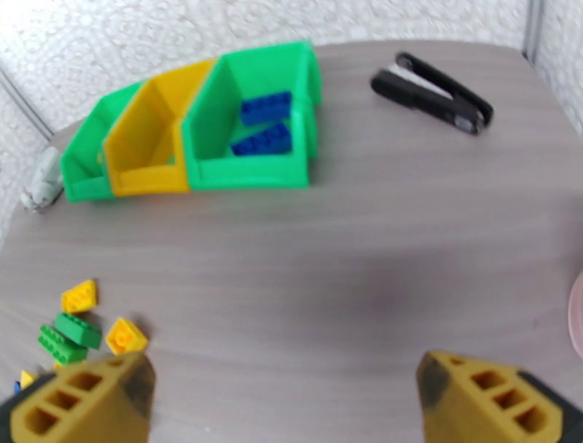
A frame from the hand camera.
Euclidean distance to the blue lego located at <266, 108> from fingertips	30.9 centimeters
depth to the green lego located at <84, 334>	24.5 centimeters
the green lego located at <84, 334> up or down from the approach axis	Down
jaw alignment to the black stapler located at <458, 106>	Right by 18.0 centimeters / up by 7.3 centimeters
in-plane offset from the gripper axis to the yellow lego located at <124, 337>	Left by 16.0 centimeters / down by 12.3 centimeters
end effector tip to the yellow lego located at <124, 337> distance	22.9 centimeters
